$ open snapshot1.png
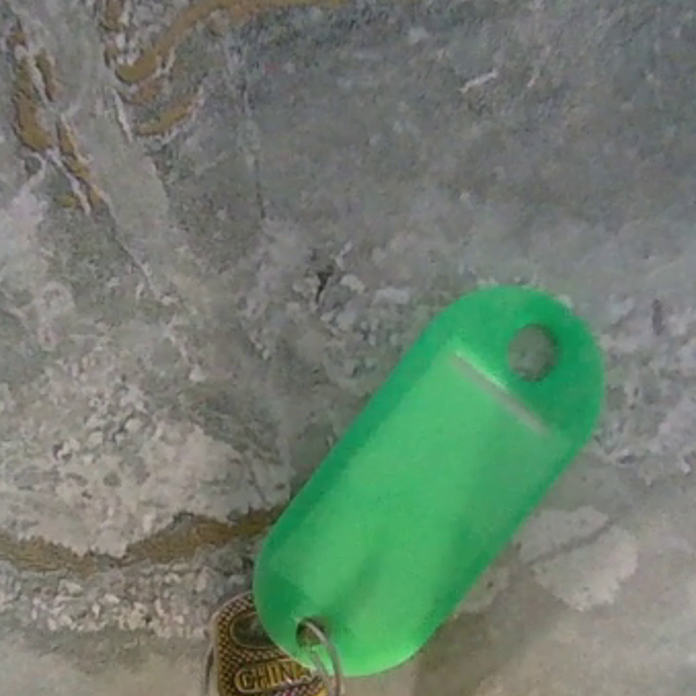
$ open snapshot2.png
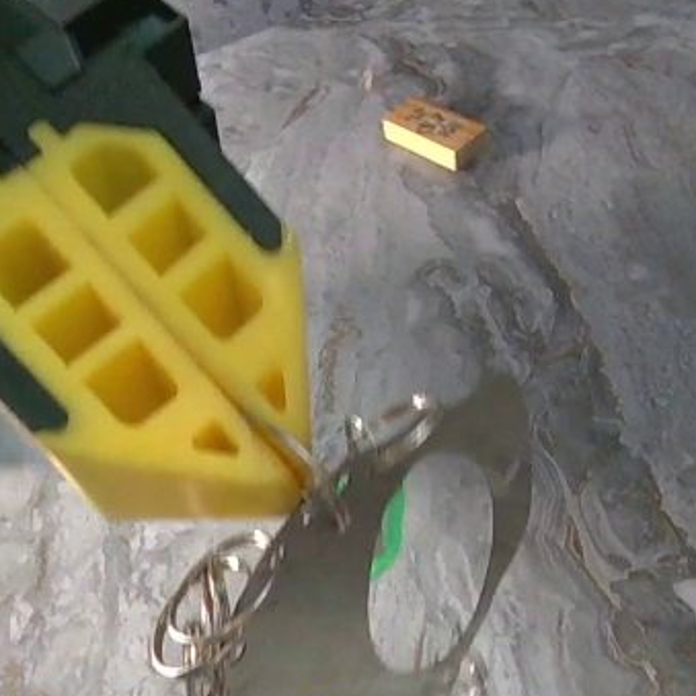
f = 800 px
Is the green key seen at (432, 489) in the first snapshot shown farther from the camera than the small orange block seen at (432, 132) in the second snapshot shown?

No.

